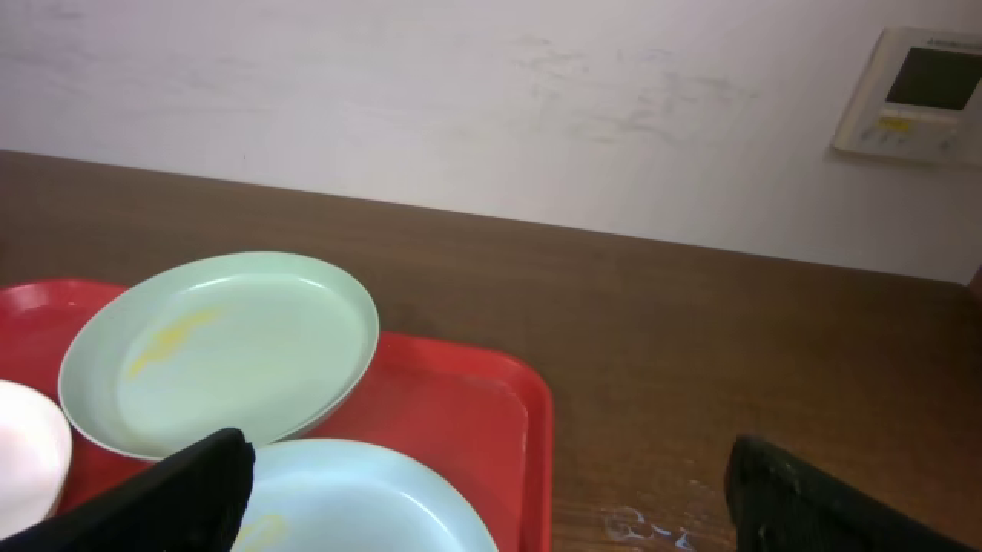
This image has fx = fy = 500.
How far forward along the approach axis does the green plate @ (230, 345) sit relative to the gripper's fingertips?
[A] 424 millimetres
[B] 59 millimetres
[C] 220 millimetres
[D] 114 millimetres
[C] 220 millimetres
How far forward along the approach axis does the red tray @ (448, 404) sit relative to the gripper's fingertips?
[A] 390 millimetres
[B] 773 millimetres
[C] 99 millimetres
[D] 197 millimetres
[D] 197 millimetres
Find the left/right offset of the red tray @ (448, 404) relative to the tips of the gripper.
[A] right 27 millimetres
[B] left 27 millimetres
[B] left 27 millimetres
Please report the left/right offset of the green plate @ (230, 345) from the gripper.
[A] right 180 millimetres
[B] left 180 millimetres
[B] left 180 millimetres
